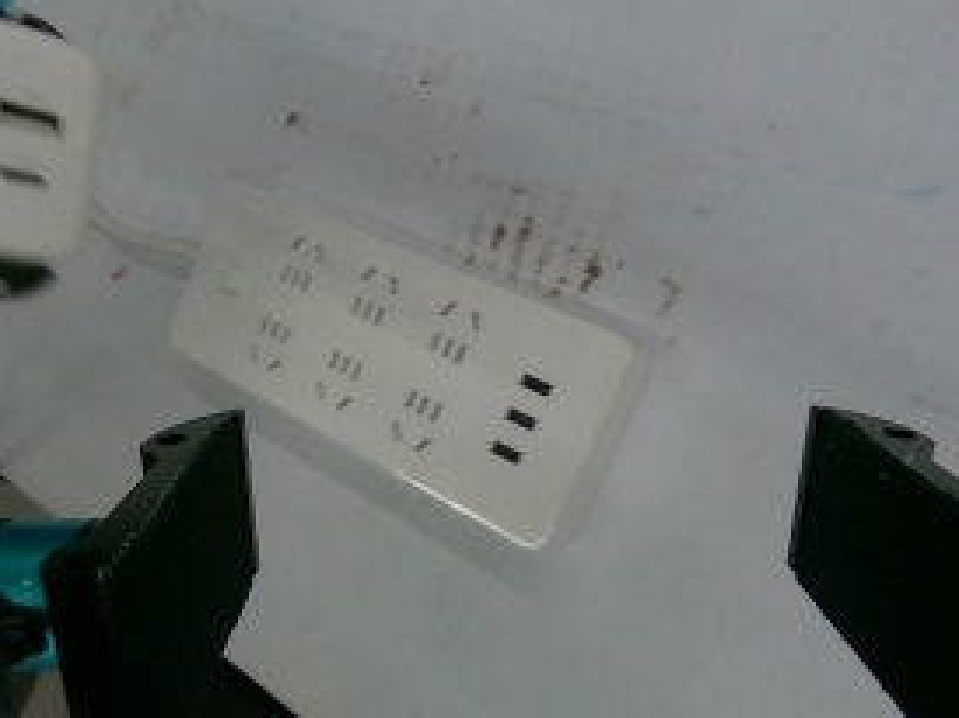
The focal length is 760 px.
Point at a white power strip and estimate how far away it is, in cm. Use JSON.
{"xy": [467, 387], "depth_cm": 29.8}
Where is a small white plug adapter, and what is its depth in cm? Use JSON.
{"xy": [26, 85], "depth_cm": 15.9}
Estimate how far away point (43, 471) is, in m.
0.45
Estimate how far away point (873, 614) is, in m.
0.09
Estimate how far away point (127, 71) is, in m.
0.44
